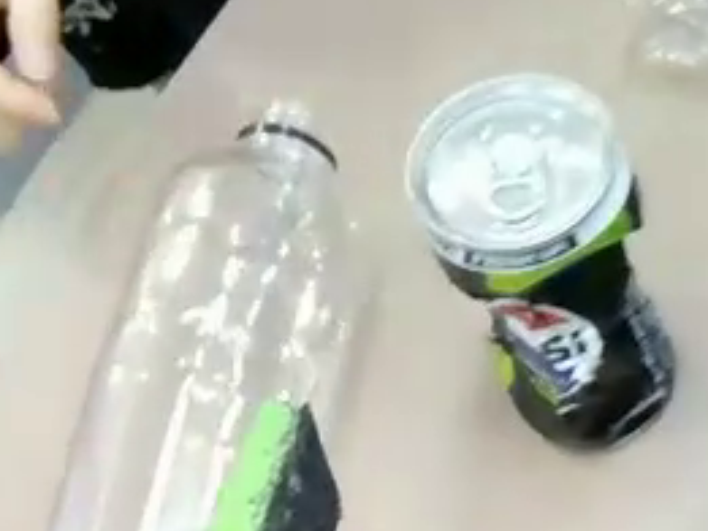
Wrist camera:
**Of the surface at (31, 209) and the black can near (549, 264), which is a longer way from the camera?**
surface at (31, 209)

**Of the surface at (136, 356) and the surface at (655, 529), which is a longer way from the camera?**
surface at (136, 356)

**Of the surface at (6, 177) and the surface at (55, 367), which is a longer way from the camera?**
surface at (6, 177)

**How far does the camera sit from the surface at (172, 318)? Report lengths in mm. Leave out the unit.**
369

